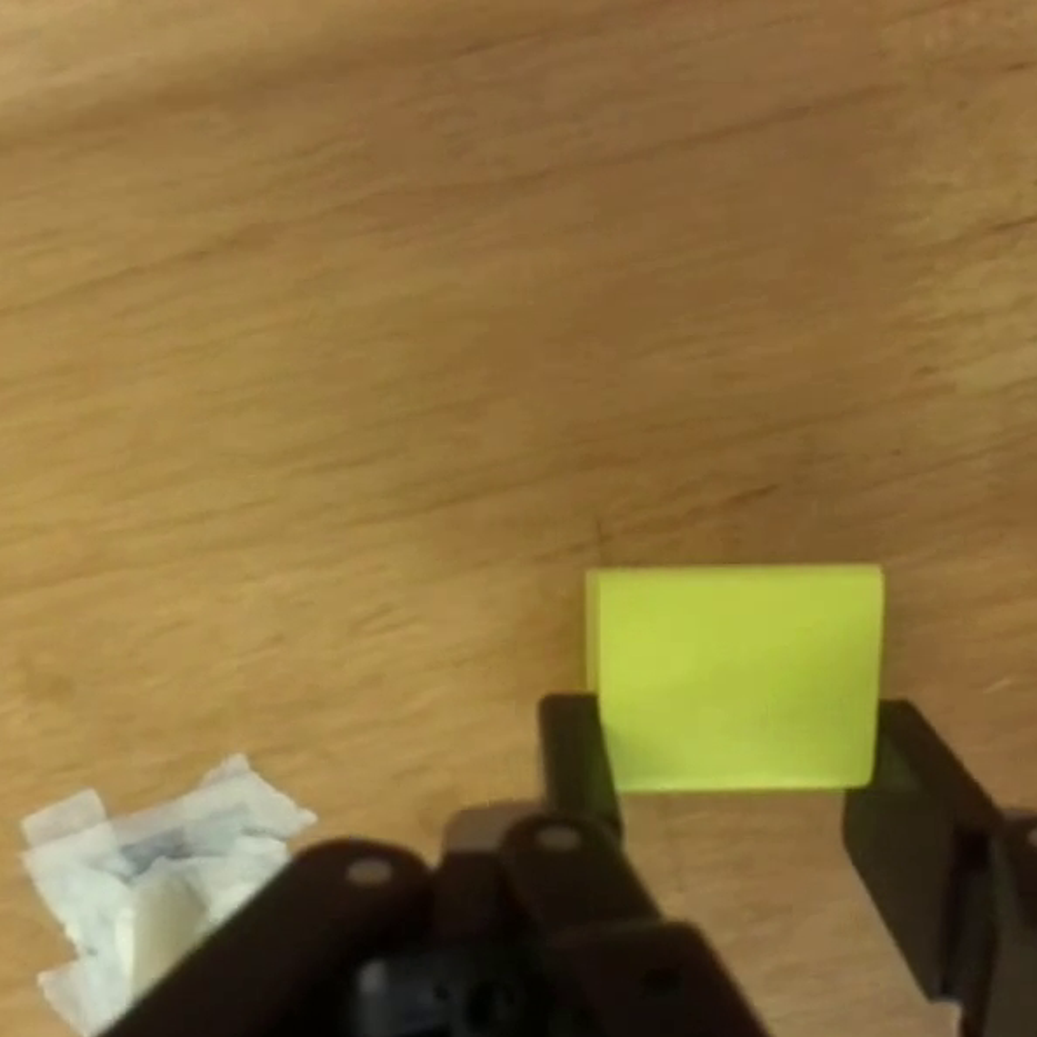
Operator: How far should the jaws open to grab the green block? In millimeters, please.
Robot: 36 mm
